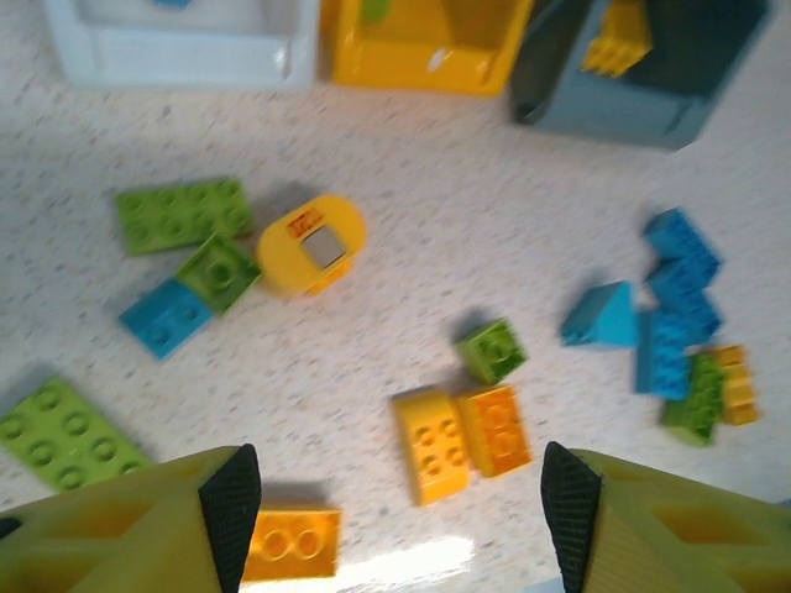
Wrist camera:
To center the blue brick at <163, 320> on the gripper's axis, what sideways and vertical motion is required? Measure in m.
Left: 0.11 meters / down: 0.04 meters.
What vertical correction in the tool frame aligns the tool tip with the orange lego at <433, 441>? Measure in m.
Down: 0.12 meters.
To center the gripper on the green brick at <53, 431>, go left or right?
Left.
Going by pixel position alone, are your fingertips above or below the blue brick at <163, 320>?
Below.
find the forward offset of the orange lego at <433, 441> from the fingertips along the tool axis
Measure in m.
0.13 meters.
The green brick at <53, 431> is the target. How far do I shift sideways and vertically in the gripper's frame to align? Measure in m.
Left: 0.15 meters / down: 0.07 meters.
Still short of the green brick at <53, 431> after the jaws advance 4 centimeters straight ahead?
Yes.
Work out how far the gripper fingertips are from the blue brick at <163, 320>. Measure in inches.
7 inches.
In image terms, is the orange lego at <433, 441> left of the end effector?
No.
